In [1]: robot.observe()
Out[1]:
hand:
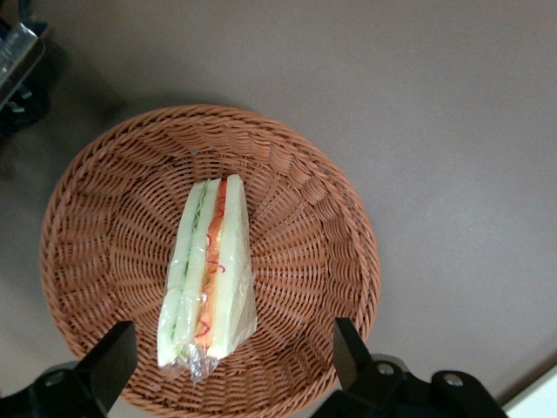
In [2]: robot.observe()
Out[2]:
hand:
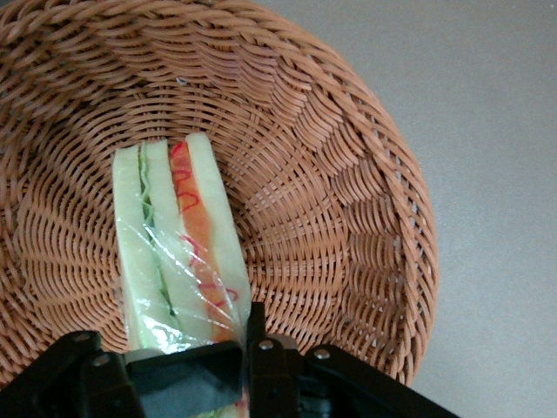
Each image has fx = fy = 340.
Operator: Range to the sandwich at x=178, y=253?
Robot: 14.4 cm
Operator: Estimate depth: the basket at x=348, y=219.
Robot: 20.2 cm
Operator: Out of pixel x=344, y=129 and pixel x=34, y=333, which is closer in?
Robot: pixel x=344, y=129
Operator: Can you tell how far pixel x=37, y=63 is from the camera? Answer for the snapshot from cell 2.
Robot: 16.9 cm
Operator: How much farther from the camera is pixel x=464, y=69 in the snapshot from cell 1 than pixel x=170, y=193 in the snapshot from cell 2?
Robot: 13.6 cm
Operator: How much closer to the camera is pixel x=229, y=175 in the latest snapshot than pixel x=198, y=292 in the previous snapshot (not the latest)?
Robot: 3.1 cm
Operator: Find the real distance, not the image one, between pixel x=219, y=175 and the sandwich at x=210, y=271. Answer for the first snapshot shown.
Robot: 10.1 cm
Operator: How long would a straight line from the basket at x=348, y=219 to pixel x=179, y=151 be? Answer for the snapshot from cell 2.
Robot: 10.3 cm
